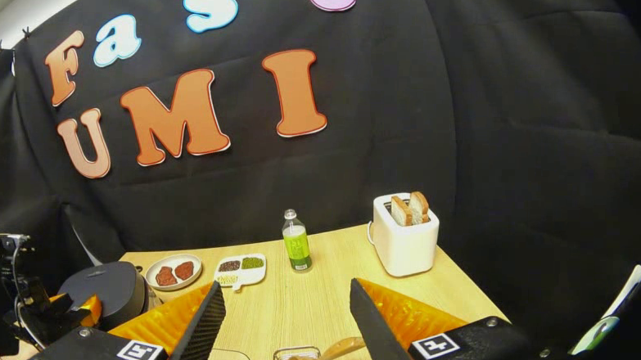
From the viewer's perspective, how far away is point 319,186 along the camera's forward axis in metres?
0.884

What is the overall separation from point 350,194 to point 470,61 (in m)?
0.674

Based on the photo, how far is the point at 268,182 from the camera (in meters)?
0.857

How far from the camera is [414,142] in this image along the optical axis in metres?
0.865

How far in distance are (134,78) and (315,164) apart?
0.733m

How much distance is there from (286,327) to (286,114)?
0.673 m

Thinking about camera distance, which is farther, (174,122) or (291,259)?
(174,122)

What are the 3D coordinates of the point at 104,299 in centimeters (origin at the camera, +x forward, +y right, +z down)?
(30.2, -37.5, 26.0)

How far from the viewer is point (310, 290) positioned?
598 millimetres

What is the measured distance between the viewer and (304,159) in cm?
84.7

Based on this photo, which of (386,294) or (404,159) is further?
(404,159)

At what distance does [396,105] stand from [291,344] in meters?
0.815

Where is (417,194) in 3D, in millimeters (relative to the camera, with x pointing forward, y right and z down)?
(570, 224, 38)

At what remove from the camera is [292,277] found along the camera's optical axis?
0.659m

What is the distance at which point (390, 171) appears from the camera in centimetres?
89.0

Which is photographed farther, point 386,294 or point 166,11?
point 166,11

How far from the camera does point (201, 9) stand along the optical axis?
63.1 centimetres

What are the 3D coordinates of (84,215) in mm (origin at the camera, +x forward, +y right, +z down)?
(868, -1120, 220)

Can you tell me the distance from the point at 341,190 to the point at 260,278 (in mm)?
426

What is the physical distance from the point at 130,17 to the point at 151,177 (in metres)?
0.717

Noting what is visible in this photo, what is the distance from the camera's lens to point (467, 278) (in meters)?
0.506
